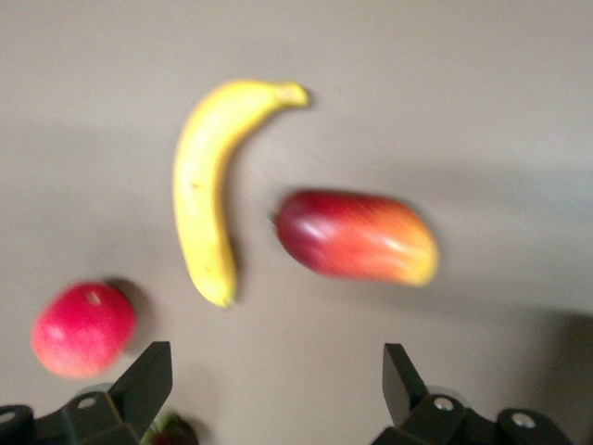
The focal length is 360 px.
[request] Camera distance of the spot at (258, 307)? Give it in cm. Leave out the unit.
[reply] 32.6
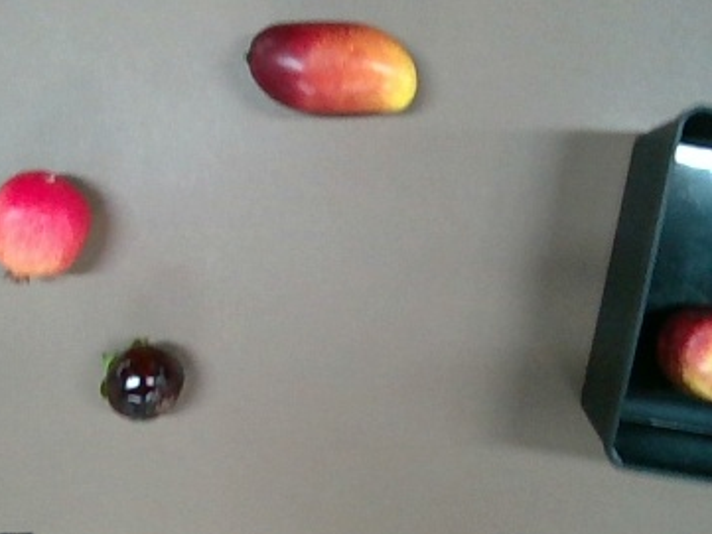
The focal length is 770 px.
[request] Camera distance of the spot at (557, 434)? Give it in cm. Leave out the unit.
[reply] 61.9
